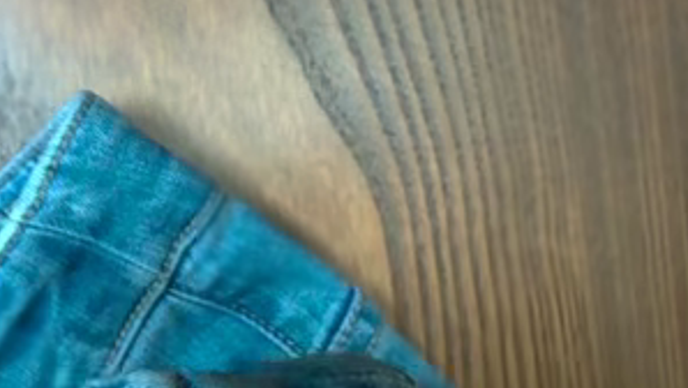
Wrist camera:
Find the distance between the surface at x=393, y=28 and the camera. I need it in centimeters.
19.7
If you measured straight from the surface at x=405, y=241 to the surface at x=3, y=17 with a ruler, what would you get, in centimeters?
11.4
What is the distance between the camera and the surface at x=405, y=241, in centimeters?
19.9
Tell me the distance from the viewpoint to the surface at x=3, y=17. I need it in centimeters.
18.7
How far is the surface at x=393, y=28 located from the surface at x=546, y=79, in centimeters?
4.3
Tell me if the surface at x=84, y=375 is beyond 40 cm from the camera. Write 1 for yes and 0 for no.
0
distance from the surface at x=522, y=84 to the surface at x=686, y=285, in centimeters?
7.3
